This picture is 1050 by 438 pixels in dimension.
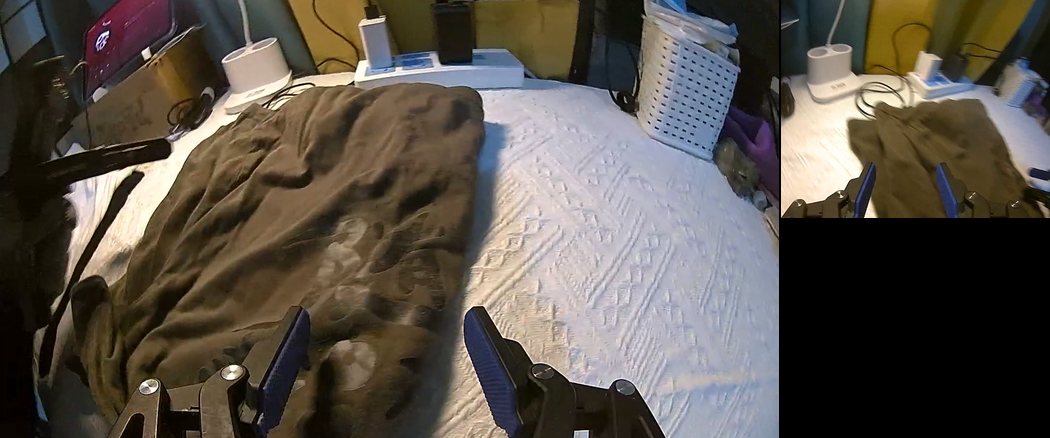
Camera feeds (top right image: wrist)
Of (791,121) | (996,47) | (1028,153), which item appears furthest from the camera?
(996,47)

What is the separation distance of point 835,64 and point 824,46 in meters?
0.052

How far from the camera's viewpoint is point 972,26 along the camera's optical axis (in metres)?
0.319

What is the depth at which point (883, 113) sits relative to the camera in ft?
0.690

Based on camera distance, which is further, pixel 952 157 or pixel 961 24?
pixel 961 24

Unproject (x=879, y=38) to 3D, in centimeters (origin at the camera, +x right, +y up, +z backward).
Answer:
(-7.1, 14.9, -28.0)

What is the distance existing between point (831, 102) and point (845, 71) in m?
0.075

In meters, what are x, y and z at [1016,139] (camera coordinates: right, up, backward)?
(0.263, -0.069, -0.316)

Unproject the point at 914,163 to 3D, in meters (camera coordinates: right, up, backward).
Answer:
(-0.001, -0.064, -0.167)

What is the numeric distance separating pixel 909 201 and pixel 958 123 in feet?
0.500

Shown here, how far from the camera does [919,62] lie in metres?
0.321

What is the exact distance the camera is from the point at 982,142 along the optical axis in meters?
0.243

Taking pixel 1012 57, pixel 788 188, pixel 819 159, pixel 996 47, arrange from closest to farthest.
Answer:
pixel 788 188 < pixel 819 159 < pixel 996 47 < pixel 1012 57

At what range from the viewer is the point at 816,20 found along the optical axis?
0.632ft

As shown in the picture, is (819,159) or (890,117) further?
(890,117)

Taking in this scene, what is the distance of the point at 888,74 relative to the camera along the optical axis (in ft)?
1.163

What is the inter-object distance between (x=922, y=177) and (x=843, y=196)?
10.8cm

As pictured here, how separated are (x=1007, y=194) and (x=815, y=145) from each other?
0.976 ft

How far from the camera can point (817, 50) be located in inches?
8.71

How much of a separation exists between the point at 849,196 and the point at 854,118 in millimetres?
149

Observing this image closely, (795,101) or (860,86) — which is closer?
(795,101)

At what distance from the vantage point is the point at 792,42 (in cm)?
19.3

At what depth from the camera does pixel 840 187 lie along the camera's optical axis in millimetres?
139
